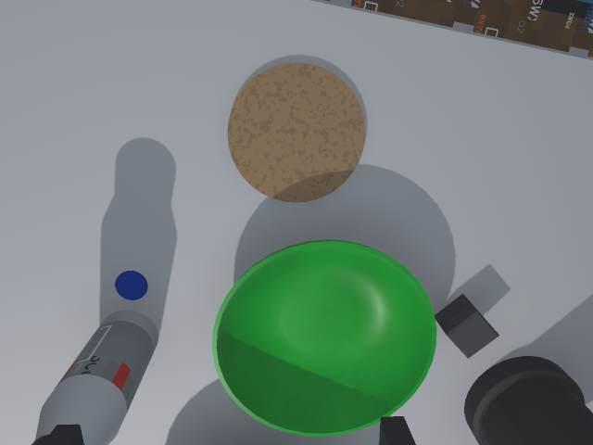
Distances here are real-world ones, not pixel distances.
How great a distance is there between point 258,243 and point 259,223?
1.5cm

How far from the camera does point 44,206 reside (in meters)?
0.29

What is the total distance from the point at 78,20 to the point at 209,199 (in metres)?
0.13

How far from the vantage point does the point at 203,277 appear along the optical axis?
1.024 ft

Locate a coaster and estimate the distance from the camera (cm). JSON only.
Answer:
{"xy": [296, 133], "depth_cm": 28.0}

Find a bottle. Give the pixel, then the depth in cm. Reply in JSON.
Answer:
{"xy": [102, 379], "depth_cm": 24.7}

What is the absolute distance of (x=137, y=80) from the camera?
269mm

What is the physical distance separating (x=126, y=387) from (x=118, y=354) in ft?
0.07

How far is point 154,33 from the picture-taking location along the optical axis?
0.26 metres

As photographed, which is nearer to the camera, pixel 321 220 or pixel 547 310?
pixel 321 220

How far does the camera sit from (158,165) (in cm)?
28.6

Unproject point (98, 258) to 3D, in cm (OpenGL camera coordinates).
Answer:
(-13.9, -2.5, -30.4)

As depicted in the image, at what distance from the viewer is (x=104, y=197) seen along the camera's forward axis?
0.29m

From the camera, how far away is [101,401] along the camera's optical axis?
23.6 centimetres

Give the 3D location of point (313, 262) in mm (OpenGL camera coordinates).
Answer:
(12, -28, -304)

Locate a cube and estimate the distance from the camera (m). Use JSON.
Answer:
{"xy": [465, 326], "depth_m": 0.303}

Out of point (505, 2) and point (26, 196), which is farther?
point (505, 2)

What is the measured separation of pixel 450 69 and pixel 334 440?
30.1 centimetres

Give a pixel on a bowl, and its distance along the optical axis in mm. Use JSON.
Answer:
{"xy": [323, 338], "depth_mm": 328}

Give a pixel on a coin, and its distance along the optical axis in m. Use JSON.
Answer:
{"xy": [131, 285], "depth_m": 0.309}

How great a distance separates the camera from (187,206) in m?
0.29

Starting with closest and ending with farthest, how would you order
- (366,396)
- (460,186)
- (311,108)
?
(311,108)
(460,186)
(366,396)
